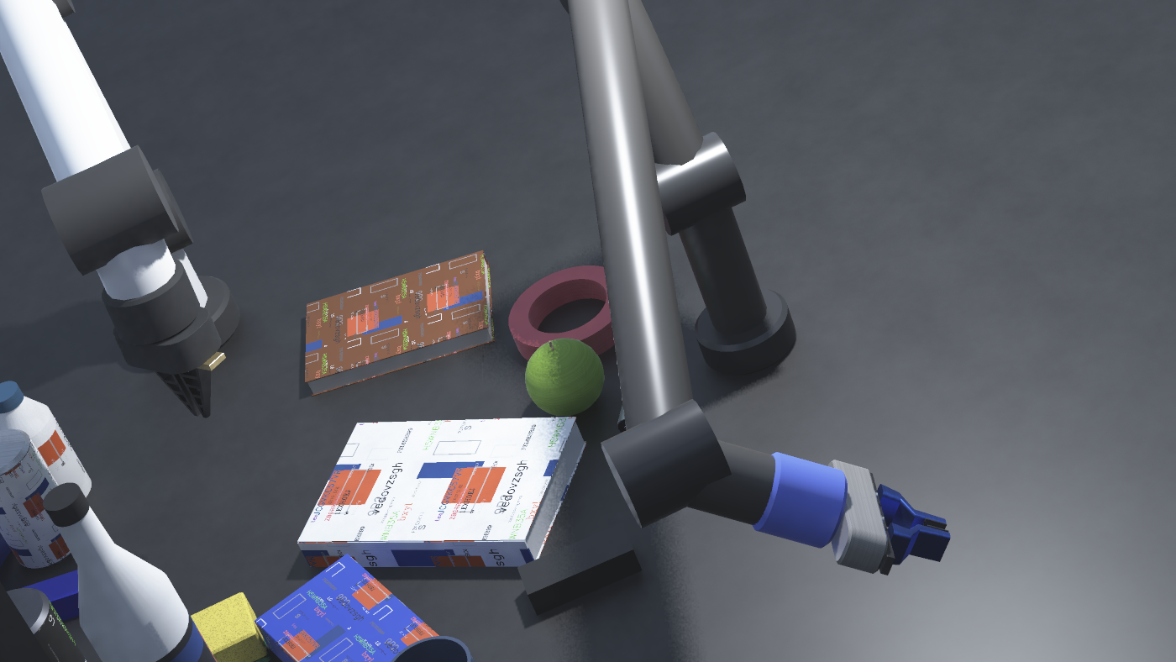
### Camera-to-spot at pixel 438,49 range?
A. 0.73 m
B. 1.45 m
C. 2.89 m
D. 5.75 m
C

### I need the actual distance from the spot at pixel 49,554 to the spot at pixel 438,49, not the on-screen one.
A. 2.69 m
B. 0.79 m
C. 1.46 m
B

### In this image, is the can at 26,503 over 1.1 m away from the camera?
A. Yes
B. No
A

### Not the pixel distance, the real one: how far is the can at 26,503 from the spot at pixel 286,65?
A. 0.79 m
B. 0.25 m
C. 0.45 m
A

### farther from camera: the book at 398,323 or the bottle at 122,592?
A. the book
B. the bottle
A

